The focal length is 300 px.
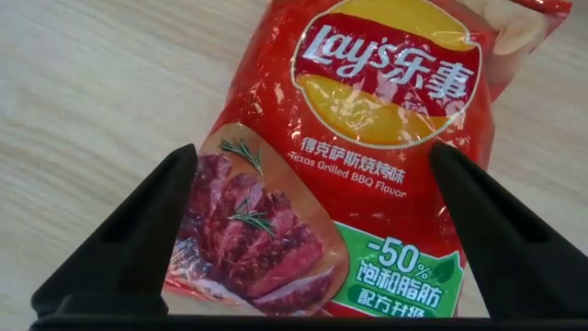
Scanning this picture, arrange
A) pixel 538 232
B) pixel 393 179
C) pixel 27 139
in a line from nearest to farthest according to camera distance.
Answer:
pixel 538 232 < pixel 393 179 < pixel 27 139

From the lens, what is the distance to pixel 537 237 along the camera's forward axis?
3.05 inches

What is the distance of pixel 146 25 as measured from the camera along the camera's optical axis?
0.212 meters

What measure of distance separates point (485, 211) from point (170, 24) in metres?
0.225

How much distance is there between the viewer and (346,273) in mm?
132

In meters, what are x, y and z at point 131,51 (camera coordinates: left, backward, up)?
(0.115, -0.206, 0.079)

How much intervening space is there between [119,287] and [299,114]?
0.321 feet

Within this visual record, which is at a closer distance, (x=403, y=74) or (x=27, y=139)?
(x=403, y=74)

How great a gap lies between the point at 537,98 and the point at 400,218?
0.544 ft

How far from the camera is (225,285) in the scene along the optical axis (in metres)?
0.131

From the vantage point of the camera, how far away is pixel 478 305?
0.180m

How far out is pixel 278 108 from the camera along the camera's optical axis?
0.142 meters

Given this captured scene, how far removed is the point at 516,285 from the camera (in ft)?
0.246

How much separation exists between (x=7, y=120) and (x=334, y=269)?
222 millimetres

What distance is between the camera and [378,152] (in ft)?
0.442

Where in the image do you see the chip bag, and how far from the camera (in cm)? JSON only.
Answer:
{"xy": [349, 156], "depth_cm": 13.4}

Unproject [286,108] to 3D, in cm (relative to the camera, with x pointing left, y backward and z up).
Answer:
(0.5, -14.1, 2.7)

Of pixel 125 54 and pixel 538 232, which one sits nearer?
pixel 538 232
